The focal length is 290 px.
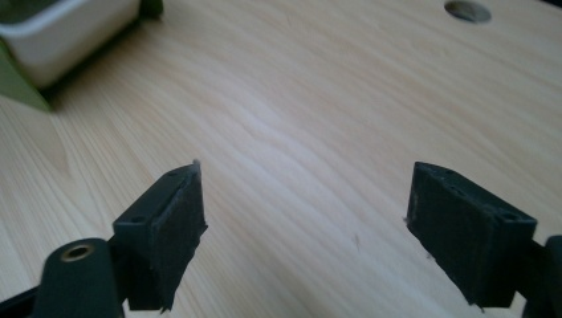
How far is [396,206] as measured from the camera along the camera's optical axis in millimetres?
183

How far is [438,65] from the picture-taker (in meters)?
0.261

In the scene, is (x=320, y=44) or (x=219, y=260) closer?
(x=219, y=260)

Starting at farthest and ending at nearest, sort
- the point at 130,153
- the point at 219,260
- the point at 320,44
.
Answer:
1. the point at 320,44
2. the point at 130,153
3. the point at 219,260

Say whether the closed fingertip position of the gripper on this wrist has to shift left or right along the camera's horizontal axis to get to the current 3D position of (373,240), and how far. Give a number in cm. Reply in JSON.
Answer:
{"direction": "right", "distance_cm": 4.6}

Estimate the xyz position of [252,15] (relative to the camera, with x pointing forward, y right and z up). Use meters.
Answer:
(0.294, -0.029, 0.147)

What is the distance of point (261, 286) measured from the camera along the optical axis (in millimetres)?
154

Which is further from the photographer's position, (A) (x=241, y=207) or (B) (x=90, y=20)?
(B) (x=90, y=20)

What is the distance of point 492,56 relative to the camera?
272 millimetres

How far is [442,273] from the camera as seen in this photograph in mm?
162

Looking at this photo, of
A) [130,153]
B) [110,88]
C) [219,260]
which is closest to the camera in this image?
[219,260]

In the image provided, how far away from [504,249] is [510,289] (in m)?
0.011

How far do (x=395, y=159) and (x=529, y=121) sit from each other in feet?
0.407

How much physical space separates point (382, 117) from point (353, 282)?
12.7 centimetres

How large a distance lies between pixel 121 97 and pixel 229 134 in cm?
9.5

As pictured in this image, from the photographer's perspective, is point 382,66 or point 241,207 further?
point 382,66

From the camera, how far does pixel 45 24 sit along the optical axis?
189mm

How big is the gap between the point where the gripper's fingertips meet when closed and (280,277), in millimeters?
74

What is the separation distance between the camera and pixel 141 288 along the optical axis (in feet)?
0.213

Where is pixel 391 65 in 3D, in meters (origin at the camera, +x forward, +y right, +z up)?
(0.258, 0.100, 0.084)

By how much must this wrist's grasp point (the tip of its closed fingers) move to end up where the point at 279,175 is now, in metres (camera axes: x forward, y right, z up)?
(0.080, -0.010, -0.005)

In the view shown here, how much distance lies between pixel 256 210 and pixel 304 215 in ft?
0.097

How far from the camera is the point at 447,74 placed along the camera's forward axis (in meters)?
0.254

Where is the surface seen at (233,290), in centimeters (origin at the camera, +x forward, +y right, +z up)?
(15.3, -2.5, -7.0)

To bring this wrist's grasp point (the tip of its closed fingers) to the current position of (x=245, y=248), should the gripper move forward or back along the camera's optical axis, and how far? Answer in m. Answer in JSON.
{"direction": "forward", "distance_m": 0.053}

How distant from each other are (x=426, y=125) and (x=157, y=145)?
201mm

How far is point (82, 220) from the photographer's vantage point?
170mm
